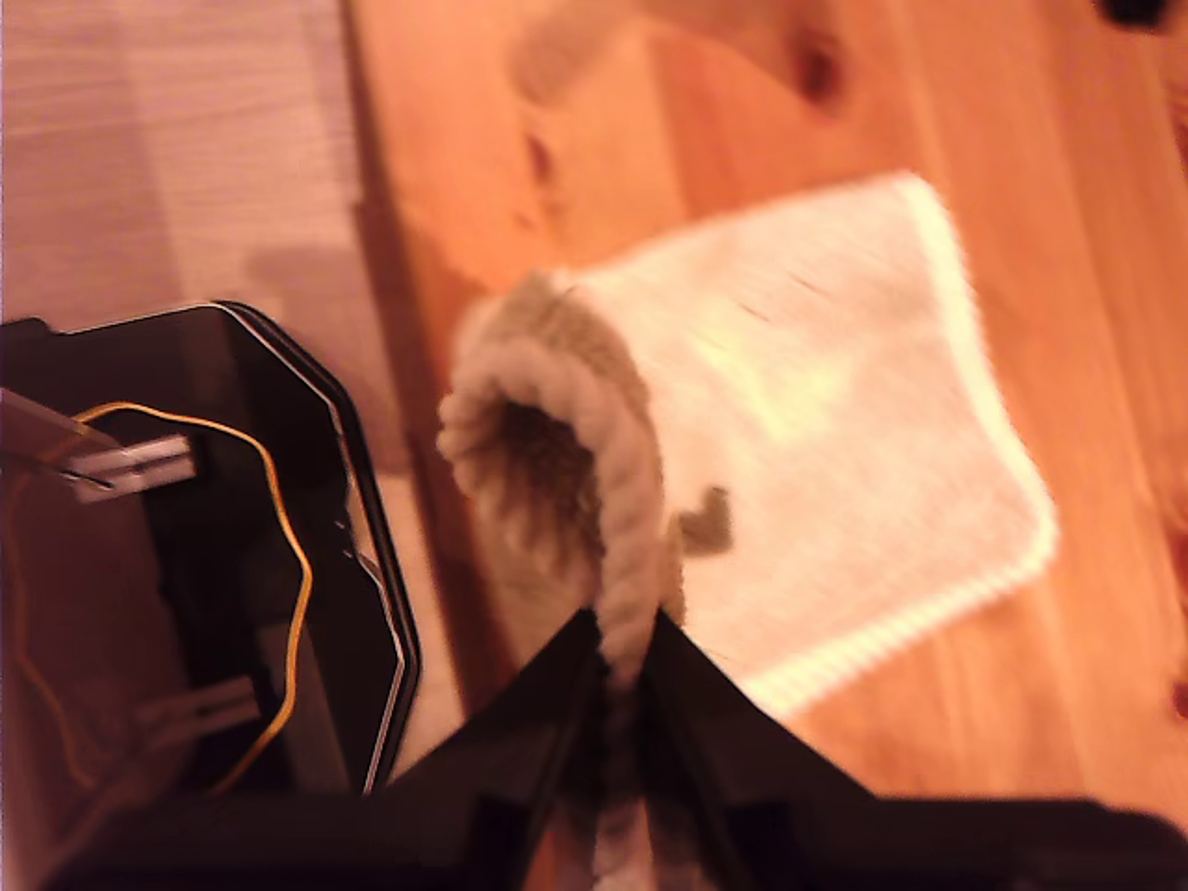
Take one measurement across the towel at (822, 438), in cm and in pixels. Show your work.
Real size ≈ 15.2 cm
Opposite edges: (733, 211), (905, 646)
Size in the image = √((905 - 733)² + (646 - 211)²) = 468 px
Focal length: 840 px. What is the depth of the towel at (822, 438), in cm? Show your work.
Distance from the camera = focal length × real size / size in the image = 840 × 15.2 / 468 = 27.3 cm
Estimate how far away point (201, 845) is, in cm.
5.4
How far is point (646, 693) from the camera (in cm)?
10.7
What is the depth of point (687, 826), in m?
0.087
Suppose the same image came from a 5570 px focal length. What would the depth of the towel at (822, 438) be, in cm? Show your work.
Distance from the camera = focal length × real size / size in the image = 5570 × 15.2 / 468 = 180.9 cm
